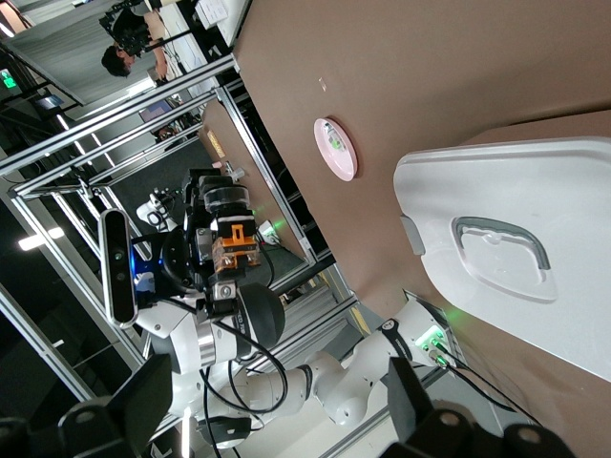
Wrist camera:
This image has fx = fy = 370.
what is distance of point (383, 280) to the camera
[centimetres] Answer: 126.1 centimetres.
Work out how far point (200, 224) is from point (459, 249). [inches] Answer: 12.0 inches.
